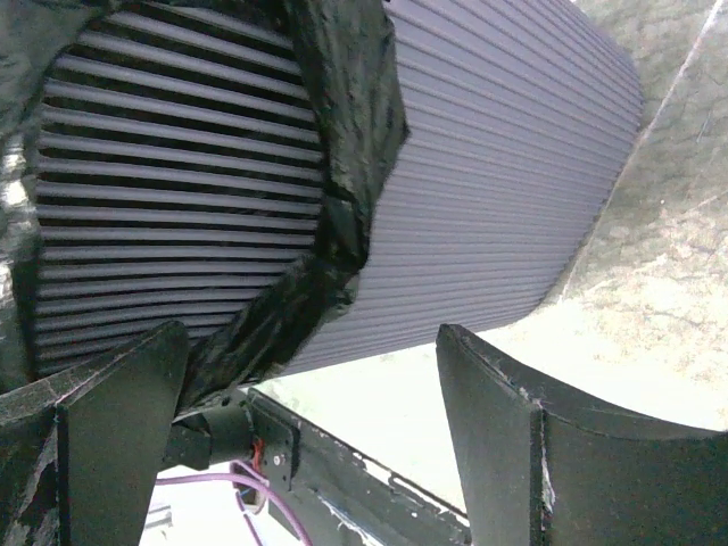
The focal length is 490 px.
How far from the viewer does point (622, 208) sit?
0.282 meters

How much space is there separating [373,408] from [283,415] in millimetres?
146

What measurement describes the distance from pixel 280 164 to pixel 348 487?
0.397 metres

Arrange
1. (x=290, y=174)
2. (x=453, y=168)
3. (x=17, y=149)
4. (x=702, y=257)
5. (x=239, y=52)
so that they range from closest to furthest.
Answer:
(x=17, y=149) < (x=239, y=52) < (x=290, y=174) < (x=453, y=168) < (x=702, y=257)

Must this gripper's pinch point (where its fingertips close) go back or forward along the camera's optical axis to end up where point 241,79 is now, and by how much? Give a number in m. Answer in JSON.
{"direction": "back", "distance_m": 0.034}

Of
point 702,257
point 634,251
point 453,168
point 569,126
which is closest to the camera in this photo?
point 453,168

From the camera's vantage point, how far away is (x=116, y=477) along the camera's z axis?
0.099 meters

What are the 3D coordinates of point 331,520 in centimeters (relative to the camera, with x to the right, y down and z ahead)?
(-3.2, 23.7, 47.1)

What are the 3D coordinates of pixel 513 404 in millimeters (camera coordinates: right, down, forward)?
(26, 23, 90)

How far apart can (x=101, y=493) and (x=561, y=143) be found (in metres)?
0.213

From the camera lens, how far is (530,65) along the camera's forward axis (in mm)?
183

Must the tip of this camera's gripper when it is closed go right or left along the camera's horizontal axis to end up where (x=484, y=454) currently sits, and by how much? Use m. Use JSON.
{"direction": "right", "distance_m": 0.041}

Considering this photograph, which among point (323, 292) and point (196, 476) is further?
point (196, 476)

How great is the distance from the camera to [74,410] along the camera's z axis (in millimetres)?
82

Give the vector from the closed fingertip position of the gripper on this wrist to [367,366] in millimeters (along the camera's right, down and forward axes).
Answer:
(19, 65, 293)

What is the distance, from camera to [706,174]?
25.3cm

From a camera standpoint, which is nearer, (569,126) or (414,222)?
(414,222)

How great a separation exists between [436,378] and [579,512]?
31.9 cm

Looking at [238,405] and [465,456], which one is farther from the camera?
[238,405]

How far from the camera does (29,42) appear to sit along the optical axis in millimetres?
85

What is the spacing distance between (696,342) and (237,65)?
0.255 m

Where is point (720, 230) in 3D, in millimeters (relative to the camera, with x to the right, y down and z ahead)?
(172, -21, 249)

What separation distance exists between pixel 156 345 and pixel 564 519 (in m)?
0.097

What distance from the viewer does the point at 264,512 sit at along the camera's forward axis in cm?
56.8

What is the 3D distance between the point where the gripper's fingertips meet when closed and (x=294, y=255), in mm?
24

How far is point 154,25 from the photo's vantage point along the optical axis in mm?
99

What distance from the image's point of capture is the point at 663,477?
0.051 m
